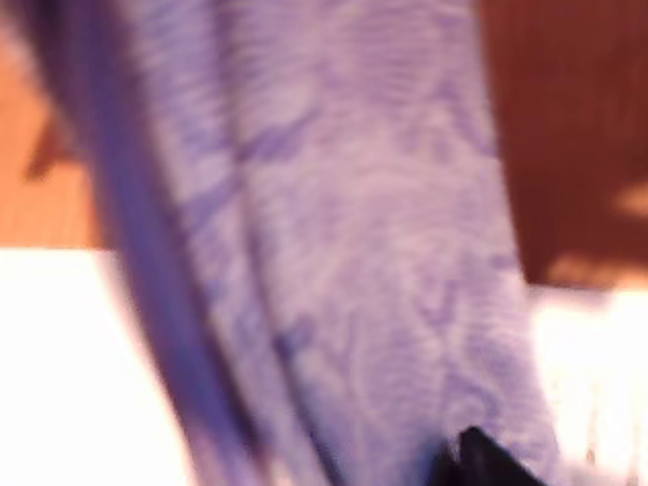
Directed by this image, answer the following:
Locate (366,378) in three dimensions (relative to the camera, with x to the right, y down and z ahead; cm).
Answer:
(0.5, 1.6, 11.0)

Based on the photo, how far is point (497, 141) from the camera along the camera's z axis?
0.701 feet

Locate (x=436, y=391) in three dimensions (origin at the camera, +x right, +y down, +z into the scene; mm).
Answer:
(15, 20, 122)

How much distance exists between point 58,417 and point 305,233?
13.6 centimetres

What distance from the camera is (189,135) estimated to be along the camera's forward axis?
0.326ft

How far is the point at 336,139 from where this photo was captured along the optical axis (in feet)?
0.393

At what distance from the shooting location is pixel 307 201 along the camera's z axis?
11.2 cm

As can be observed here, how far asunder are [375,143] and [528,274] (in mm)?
87

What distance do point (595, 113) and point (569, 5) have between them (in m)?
0.029

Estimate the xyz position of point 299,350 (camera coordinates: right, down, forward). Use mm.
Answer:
(-3, 12, 103)

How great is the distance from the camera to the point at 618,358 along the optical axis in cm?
19.0

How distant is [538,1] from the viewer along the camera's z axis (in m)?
0.222

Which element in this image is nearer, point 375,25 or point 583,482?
point 375,25

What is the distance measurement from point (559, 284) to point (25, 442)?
0.130 metres

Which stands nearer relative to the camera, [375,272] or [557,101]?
[375,272]

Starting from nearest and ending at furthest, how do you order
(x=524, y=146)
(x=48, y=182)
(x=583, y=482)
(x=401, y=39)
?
(x=401, y=39) < (x=583, y=482) < (x=524, y=146) < (x=48, y=182)

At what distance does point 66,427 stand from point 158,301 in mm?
142

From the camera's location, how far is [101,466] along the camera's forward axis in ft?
0.708

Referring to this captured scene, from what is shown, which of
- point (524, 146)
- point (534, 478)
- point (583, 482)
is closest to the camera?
point (534, 478)

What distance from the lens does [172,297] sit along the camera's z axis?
0.091m

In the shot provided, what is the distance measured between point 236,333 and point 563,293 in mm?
119

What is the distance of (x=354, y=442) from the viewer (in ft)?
0.341
